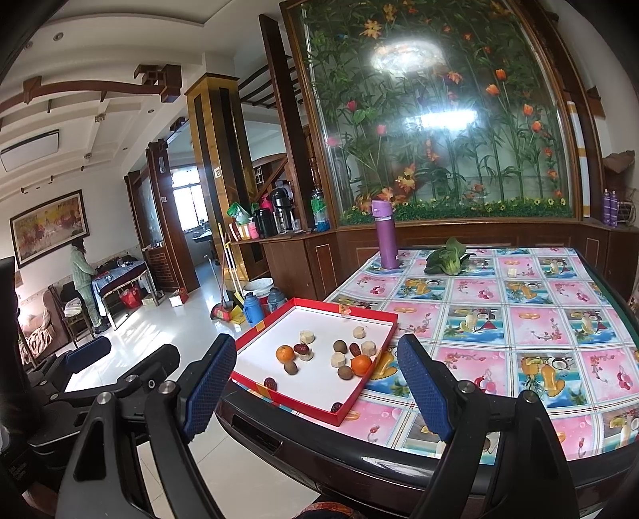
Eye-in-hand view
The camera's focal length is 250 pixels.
Question: What's the spatial distance between point x=400, y=74 and the table @ x=519, y=319?
Answer: Around 160 centimetres.

Question: Is point x=358, y=208 nearer the camera than the table @ x=519, y=319, or is it the reverse?
Answer: The table @ x=519, y=319 is closer.

Question: Depth reading at point x=214, y=149?
Answer: Roughly 198 centimetres.

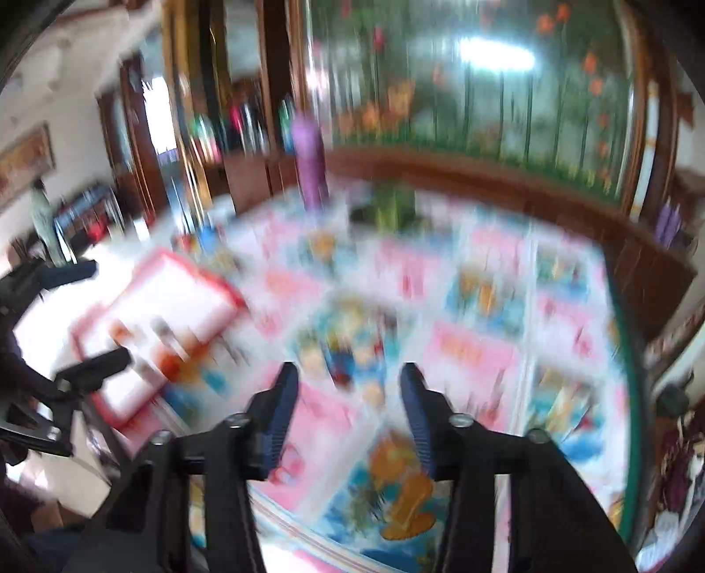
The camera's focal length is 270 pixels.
Question: What's the spatial distance between point x=512, y=178 and the cartoon-printed tablecloth @ x=463, y=353?
Answer: Around 109 centimetres.

Question: Is point x=459, y=175 nearer the camera than point x=312, y=353, or is it the reverse?
Answer: Point x=312, y=353 is closer.

Question: Depth reading at point x=267, y=114?
Answer: Roughly 132 centimetres.

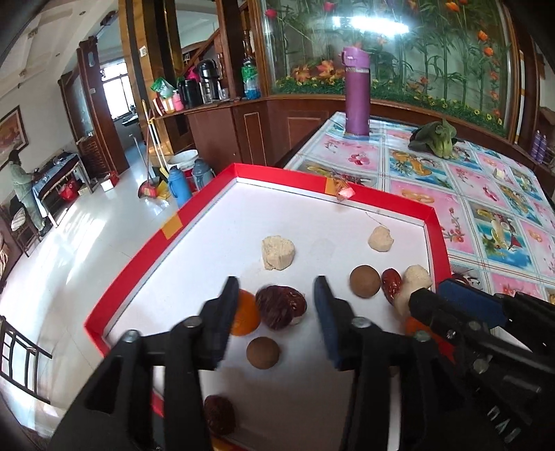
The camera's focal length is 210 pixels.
Question: What's the spatial distance between point x=342, y=99 and the wrinkled date @ x=281, y=307?
Answer: Around 127 centimetres.

Question: Is the red-rimmed tray @ x=146, y=250 nearer the camera than the wrinkled date @ x=281, y=307, or is it the reverse?
Answer: The wrinkled date is closer.

Question: Depth reading at point x=420, y=107?
Answer: Roughly 91 centimetres.

